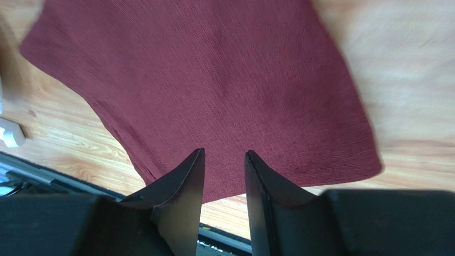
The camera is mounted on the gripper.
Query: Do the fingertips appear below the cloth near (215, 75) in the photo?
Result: Yes.
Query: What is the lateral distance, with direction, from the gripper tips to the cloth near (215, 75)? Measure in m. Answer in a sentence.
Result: The left/right gap between the gripper fingers and the cloth near (215, 75) measures 0.007m left.
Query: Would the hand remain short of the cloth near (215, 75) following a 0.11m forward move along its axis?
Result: No
